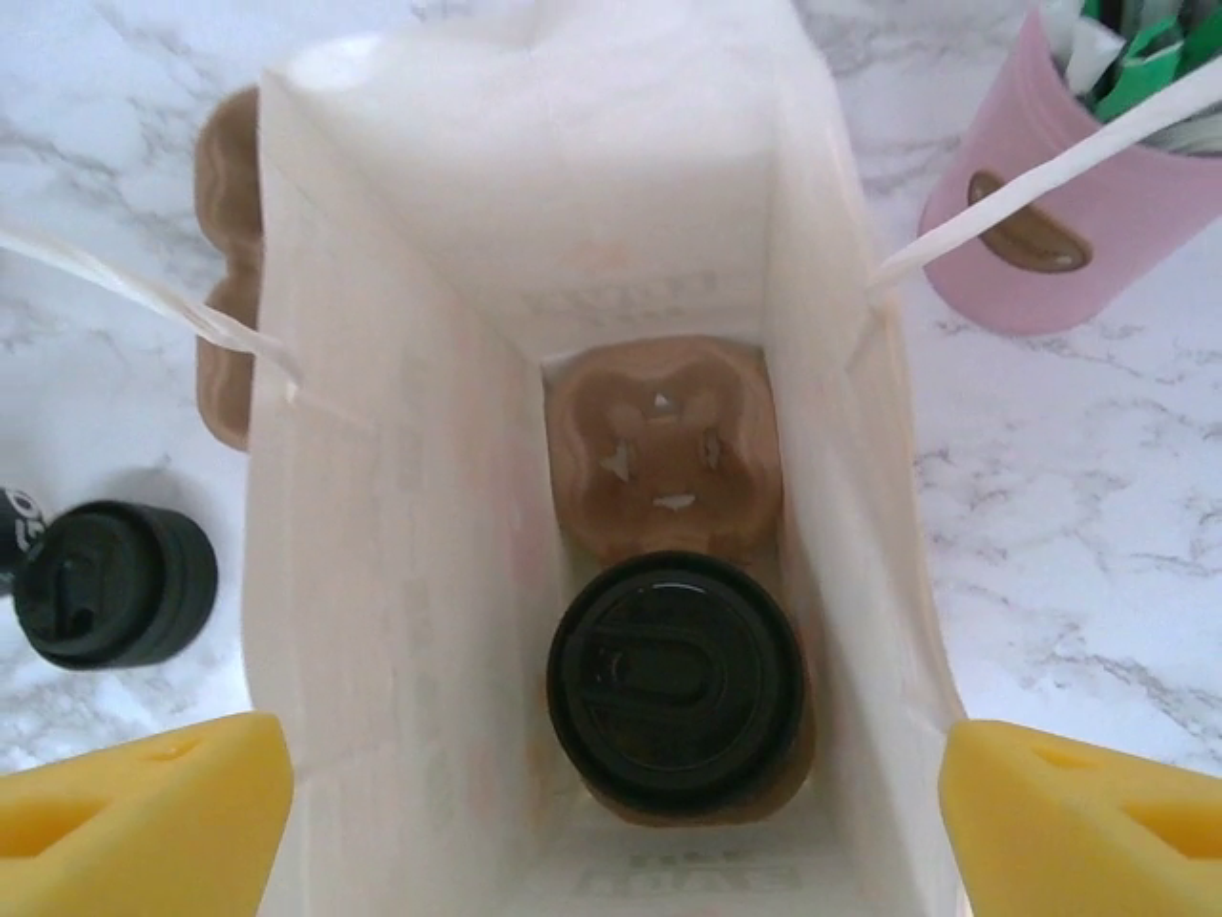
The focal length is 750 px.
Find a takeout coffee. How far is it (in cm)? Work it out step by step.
Position in the image: (673, 681)
Endpoints: (678, 553), (678, 820)
Apparent span = 820 - 553 = 267 px
Real span ≈ 8.9 cm
Depth = focal length * real span / apparent span = 750 * 8.9 / 267 = 25.0 cm
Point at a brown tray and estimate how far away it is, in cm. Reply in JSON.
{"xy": [659, 449], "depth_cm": 37.6}
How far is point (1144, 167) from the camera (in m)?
0.244
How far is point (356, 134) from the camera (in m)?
0.184
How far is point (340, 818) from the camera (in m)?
0.153
